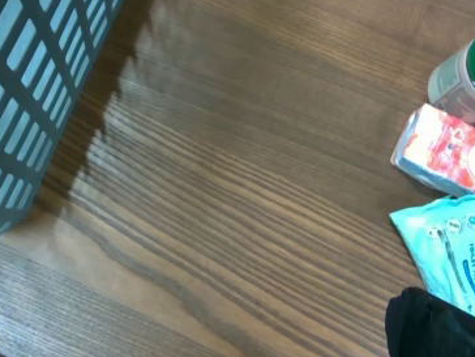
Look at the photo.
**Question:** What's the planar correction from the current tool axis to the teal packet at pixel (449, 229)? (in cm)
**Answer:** 20.1 centimetres right; 12.1 centimetres down

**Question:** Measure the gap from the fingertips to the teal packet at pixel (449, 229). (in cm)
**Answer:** roughly 30.9 centimetres

